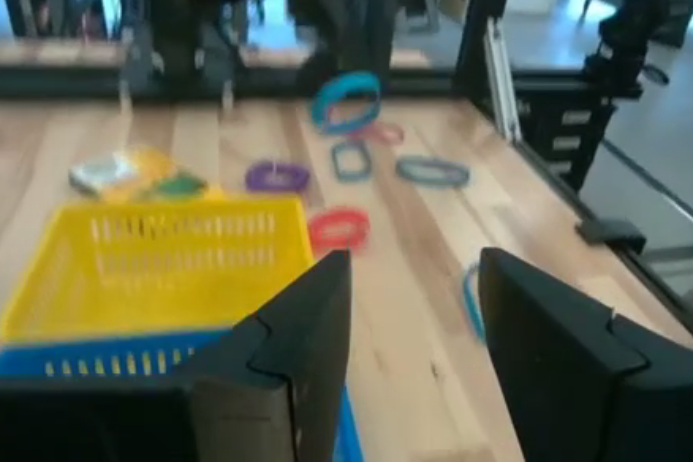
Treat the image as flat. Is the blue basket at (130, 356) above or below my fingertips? below
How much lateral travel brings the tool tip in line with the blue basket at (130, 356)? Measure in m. 0.129 metres to the left
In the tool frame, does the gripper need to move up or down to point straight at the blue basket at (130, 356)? down
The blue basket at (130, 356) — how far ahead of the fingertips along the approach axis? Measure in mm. 106 millimetres
